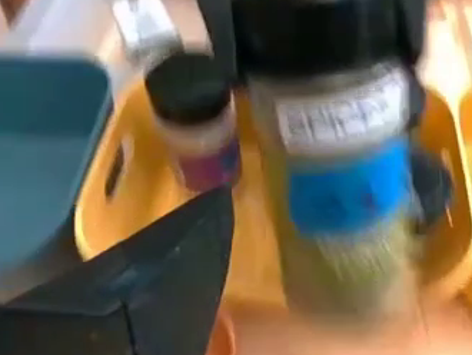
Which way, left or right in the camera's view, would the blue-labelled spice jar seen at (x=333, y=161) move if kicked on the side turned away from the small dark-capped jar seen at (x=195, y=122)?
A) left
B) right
A) left

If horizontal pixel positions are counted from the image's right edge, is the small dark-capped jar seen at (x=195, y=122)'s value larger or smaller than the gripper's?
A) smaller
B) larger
B) larger

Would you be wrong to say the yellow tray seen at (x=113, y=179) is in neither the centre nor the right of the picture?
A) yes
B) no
B) no

